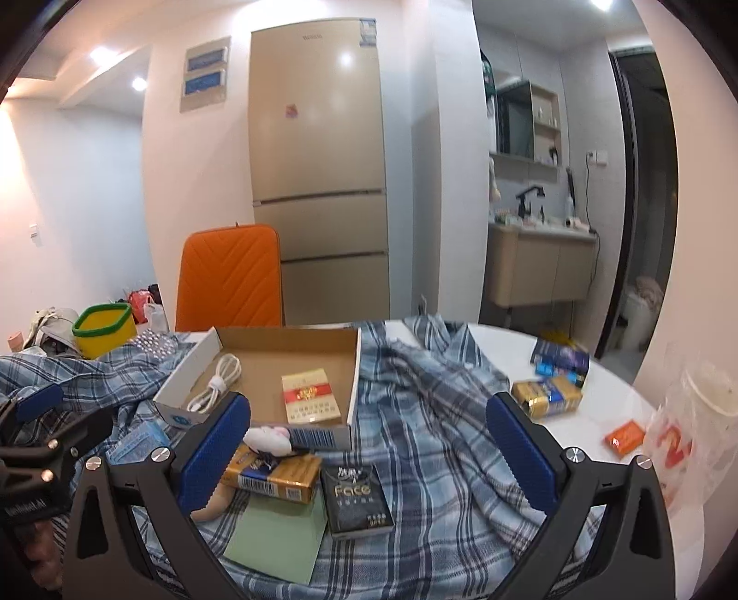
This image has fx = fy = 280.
<question>dist the point at x=458, y=389 to the point at x=250, y=252, in centimetres? Answer in a sentence.</question>
<answer>They're about 57.9 centimetres apart.</answer>
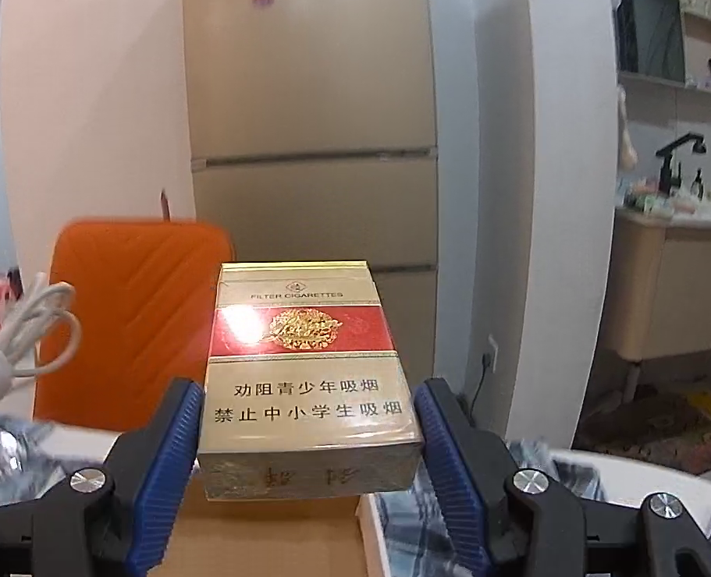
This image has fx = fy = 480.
<question>dist the point at x=317, y=466 to the point at x=460, y=225, in centimetres? Answer in a sentence.</question>
<answer>They're about 151.5 centimetres apart.</answer>
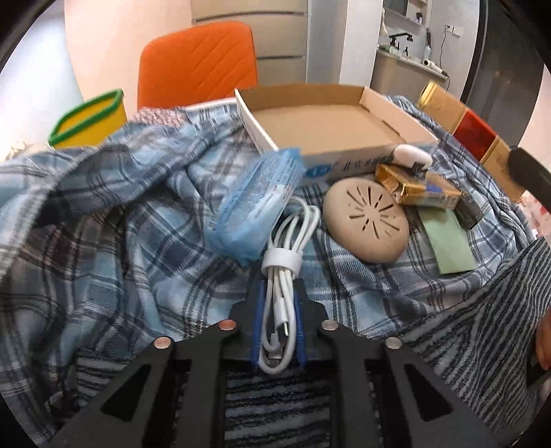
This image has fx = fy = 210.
<question>dist the point at x=350, y=333 to the point at x=129, y=306, in centimetres? Answer in a sentence.</question>
<answer>They're about 14.5 centimetres apart.</answer>
